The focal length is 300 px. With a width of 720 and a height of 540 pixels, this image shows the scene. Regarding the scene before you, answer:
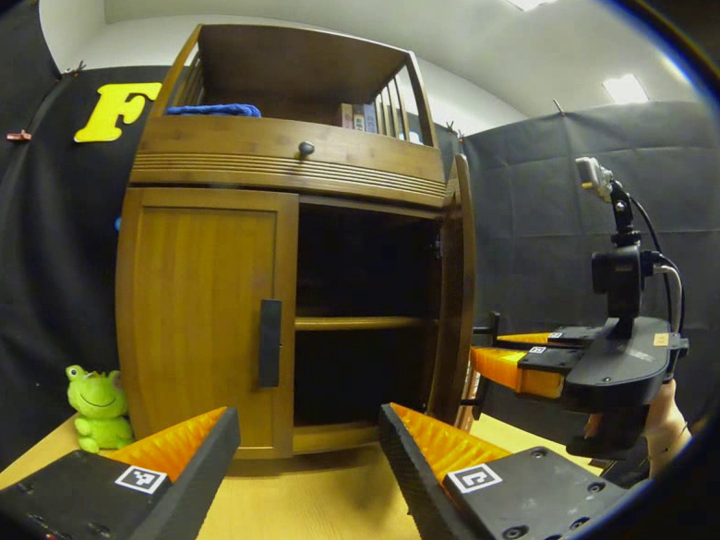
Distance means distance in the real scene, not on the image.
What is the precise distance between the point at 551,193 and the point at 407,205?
91.3 centimetres

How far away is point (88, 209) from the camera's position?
61.1 centimetres

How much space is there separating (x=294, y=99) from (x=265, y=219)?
0.717 meters

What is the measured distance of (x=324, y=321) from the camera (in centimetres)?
47.6

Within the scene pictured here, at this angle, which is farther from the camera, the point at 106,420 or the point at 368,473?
the point at 368,473

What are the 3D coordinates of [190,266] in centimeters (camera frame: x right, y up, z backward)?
(-24.8, 0.7, -38.4)

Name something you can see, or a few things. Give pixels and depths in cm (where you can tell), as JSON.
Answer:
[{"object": "worktop", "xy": [308, 525]}, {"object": "cabinet", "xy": [280, 239], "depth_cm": 43.7}, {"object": "green frog toy", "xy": [97, 407], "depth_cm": 34.2}]

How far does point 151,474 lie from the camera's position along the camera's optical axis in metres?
0.055

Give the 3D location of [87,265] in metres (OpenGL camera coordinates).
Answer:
(-0.821, 0.018, -0.616)

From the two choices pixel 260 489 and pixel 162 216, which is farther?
pixel 260 489

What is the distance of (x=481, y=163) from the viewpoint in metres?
1.334

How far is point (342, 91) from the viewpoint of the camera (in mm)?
826

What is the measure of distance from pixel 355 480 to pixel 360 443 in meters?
0.109

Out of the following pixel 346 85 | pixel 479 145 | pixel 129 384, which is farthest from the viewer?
pixel 479 145

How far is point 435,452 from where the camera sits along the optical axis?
0.309 feet

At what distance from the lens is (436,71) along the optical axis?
65.37 inches

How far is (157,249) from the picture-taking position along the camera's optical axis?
0.363 m

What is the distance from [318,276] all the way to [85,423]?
2.447ft
